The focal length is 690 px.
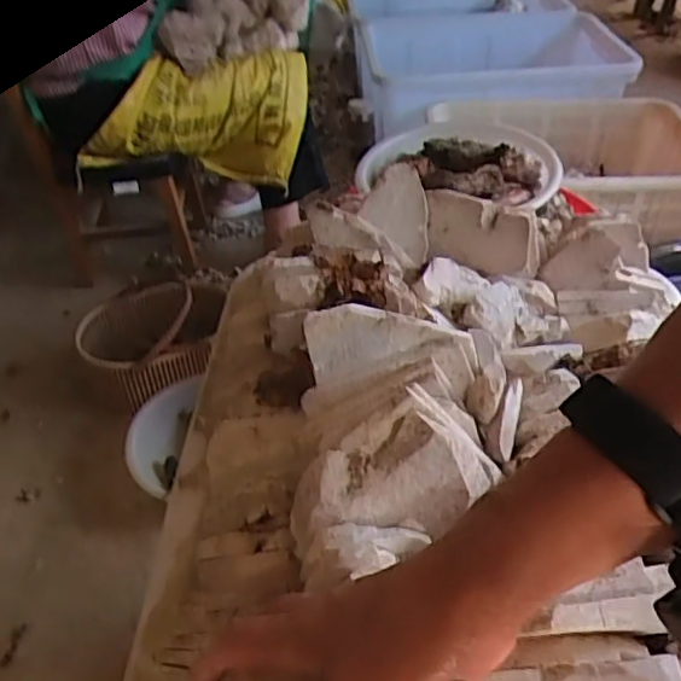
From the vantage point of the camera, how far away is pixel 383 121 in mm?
1851

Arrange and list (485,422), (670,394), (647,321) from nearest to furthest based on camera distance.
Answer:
(670,394) < (485,422) < (647,321)

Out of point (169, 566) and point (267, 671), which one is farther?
point (169, 566)

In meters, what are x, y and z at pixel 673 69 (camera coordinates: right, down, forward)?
(1.115, -0.909, 2.312)

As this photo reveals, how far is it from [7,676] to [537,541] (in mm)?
999

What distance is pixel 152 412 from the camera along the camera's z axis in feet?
4.07

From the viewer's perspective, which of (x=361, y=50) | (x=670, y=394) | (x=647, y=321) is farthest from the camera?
(x=361, y=50)

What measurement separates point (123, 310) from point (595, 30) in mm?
1355

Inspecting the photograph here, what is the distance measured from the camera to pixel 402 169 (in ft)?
1.86

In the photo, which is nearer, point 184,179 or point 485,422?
point 485,422

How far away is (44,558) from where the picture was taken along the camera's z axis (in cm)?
110.7

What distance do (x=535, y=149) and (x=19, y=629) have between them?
1.09 meters

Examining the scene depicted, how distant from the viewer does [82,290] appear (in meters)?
1.61

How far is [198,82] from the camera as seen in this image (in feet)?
4.61

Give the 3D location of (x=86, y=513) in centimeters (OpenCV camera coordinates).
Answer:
(-42.5, 28.9, 115.2)

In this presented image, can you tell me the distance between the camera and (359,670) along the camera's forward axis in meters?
0.24

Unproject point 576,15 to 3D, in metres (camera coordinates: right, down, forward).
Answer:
(0.644, -0.887, 1.880)

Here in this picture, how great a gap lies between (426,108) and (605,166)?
0.47 meters

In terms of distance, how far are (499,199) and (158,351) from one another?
0.66 meters

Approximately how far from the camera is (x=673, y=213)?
1427 mm

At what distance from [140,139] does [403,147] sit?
553 mm

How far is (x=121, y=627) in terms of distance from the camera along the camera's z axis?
104.8 centimetres

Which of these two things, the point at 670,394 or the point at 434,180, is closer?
the point at 670,394
